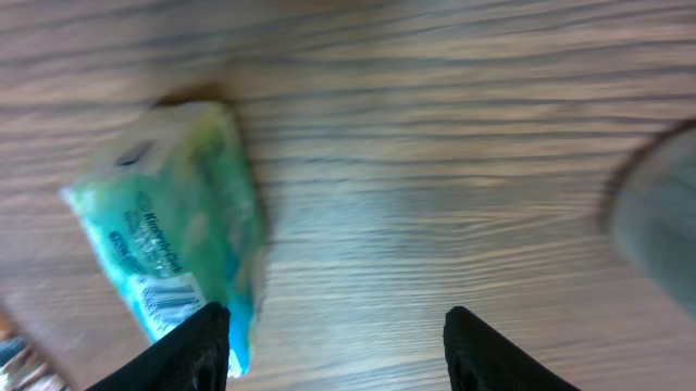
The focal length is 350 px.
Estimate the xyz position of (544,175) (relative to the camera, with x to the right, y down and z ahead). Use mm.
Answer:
(78, -7, 138)

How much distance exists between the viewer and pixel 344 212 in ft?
0.468

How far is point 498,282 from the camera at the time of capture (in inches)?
6.63

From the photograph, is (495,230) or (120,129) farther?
(495,230)

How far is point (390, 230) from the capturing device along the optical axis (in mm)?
149

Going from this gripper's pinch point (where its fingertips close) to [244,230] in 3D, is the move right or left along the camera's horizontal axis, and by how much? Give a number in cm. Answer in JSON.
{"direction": "left", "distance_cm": 3.5}

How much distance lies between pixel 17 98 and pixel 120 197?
0.079 meters

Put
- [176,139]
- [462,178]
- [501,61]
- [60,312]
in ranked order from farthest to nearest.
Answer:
[60,312] > [462,178] > [501,61] > [176,139]

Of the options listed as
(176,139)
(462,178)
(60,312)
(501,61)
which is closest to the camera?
(176,139)

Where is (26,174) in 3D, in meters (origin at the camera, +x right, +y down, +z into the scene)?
(-0.116, -0.007, 0.127)

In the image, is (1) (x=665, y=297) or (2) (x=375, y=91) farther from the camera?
(1) (x=665, y=297)

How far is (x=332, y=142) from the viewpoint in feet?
0.414

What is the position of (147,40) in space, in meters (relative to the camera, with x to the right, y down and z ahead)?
(-0.060, -0.046, 0.106)

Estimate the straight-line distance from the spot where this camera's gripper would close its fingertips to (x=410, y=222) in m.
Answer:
0.063

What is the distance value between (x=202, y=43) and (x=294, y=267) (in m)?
0.096

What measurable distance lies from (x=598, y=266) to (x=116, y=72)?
0.699 ft

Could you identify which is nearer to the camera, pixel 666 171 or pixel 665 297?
pixel 666 171

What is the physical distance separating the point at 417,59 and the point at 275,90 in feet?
0.153

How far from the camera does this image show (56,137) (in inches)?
4.73

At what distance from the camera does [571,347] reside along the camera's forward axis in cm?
19.9

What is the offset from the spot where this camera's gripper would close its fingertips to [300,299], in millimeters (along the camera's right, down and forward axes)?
(-21, 15, 73)

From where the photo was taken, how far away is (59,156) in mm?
124

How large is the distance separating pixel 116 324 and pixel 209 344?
125mm

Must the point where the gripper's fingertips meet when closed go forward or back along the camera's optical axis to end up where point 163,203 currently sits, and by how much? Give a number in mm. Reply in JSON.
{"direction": "back", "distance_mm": 17}

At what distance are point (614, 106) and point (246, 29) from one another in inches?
5.04

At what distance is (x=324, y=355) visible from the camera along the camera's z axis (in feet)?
0.631

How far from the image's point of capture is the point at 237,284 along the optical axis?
10.9cm
